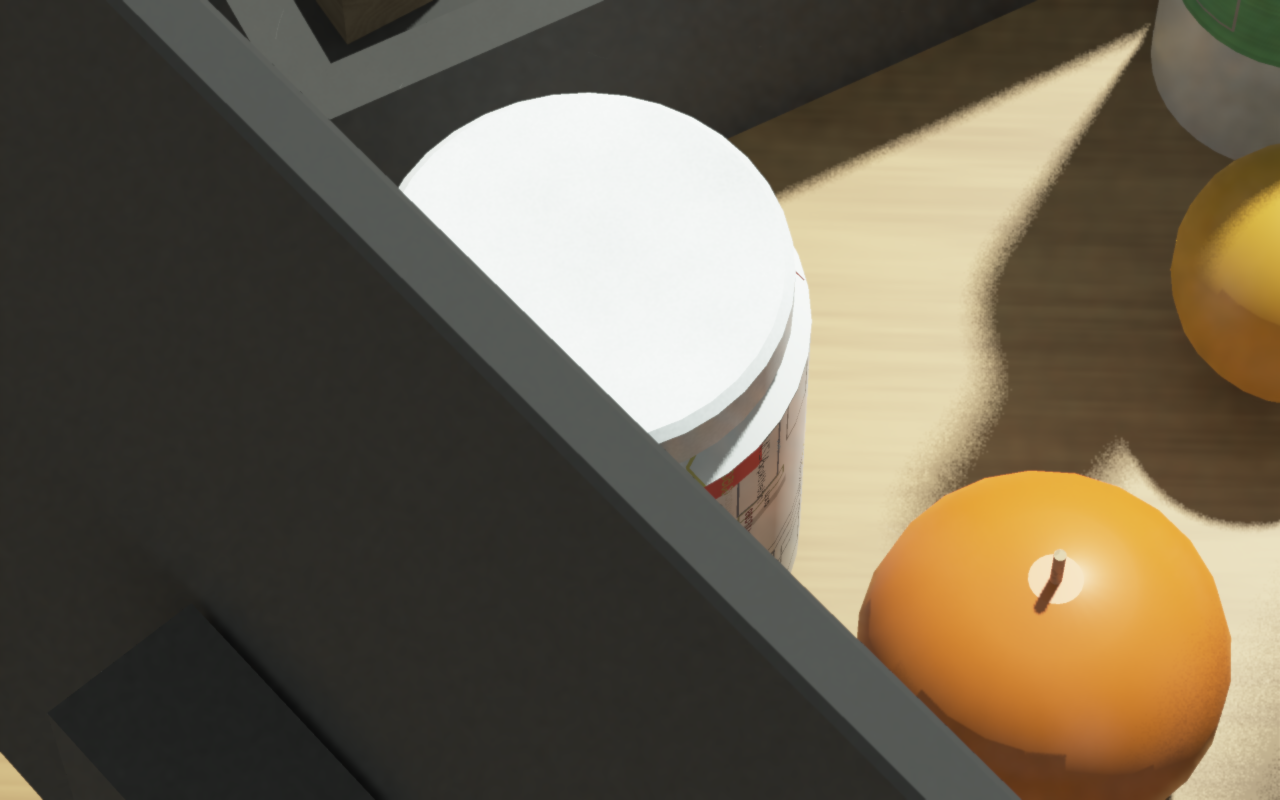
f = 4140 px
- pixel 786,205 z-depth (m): 0.93
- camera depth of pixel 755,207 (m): 0.80
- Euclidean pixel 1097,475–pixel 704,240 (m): 0.14
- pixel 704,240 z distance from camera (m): 0.80
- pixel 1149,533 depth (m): 0.82
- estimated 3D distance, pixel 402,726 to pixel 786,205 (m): 0.42
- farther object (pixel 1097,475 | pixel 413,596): pixel 1097,475
